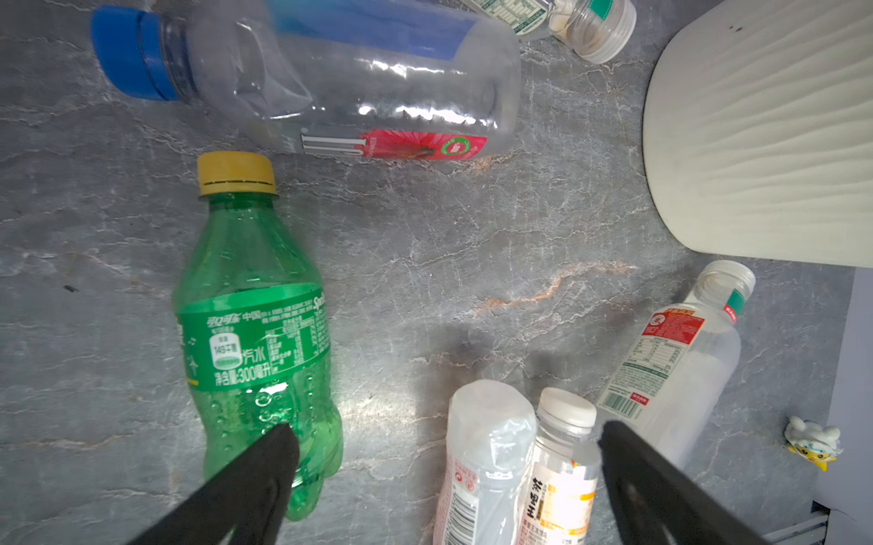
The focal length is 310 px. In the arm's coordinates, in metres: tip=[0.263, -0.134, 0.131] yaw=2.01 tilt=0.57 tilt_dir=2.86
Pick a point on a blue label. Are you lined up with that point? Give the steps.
Blue label: pixel (419, 29)
Spot straight below the gripper: (367, 342)
Error right in the picture ≈ 0.014 m
Error up in the picture ≈ 0.152 m
Picture right, in the arm's axes = (cos(yaw), sin(yaw)) = (cos(2.01), sin(2.01)) = (-0.425, 0.905)
Picture up, in the arm's axes = (-sin(yaw), cos(yaw)) = (-0.905, -0.425)
Move = error right × picture right + error up × picture up = 0.014 × (-0.425, 0.905) + 0.152 × (-0.905, -0.425) = (-0.144, -0.052) m
Goal = tip + move = (0.263, -0.134) + (-0.144, -0.052) = (0.119, -0.186) m
Distance to move = √((-0.144)² + (-0.052)²) = 0.153 m
Lined up (within 0.02 m)? 0.153 ≥ 0.02, so no
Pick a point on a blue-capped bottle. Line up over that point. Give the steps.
Blue-capped bottle: pixel (347, 78)
Spot straight below the gripper: (367, 342)
Error right in the picture ≈ -0.018 m
Error up in the picture ≈ 0.127 m
Picture right, in the arm's axes = (cos(yaw), sin(yaw)) = (cos(2.01), sin(2.01)) = (-0.425, 0.905)
Picture up, in the arm's axes = (-sin(yaw), cos(yaw)) = (-0.905, -0.425)
Move = error right × picture right + error up × picture up = -0.018 × (-0.425, 0.905) + 0.127 × (-0.905, -0.425) = (-0.107, -0.070) m
Goal = tip + move = (0.263, -0.134) + (-0.107, -0.070) = (0.156, -0.204) m
Distance to move = √((-0.107)² + (-0.070)²) = 0.128 m
Lined up before moving (within 0.02 m)? 0.128 ≥ 0.02, so no
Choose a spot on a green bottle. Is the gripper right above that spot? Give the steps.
Green bottle: pixel (247, 296)
Spot straight below the gripper: (367, 342)
Error right in the picture ≈ -0.059 m
Error up in the picture ≈ 0.039 m
Picture right, in the arm's axes = (cos(yaw), sin(yaw)) = (cos(2.01), sin(2.01)) = (-0.425, 0.905)
Picture up, in the arm's axes = (-sin(yaw), cos(yaw)) = (-0.905, -0.425)
Move = error right × picture right + error up × picture up = -0.059 × (-0.425, 0.905) + 0.039 × (-0.905, -0.425) = (-0.010, -0.070) m
Goal = tip + move = (0.263, -0.134) + (-0.010, -0.070) = (0.253, -0.204) m
Distance to move = √((-0.010)² + (-0.070)²) = 0.071 m
Lined up (within 0.02 m)? 0.071 ≥ 0.02, so no
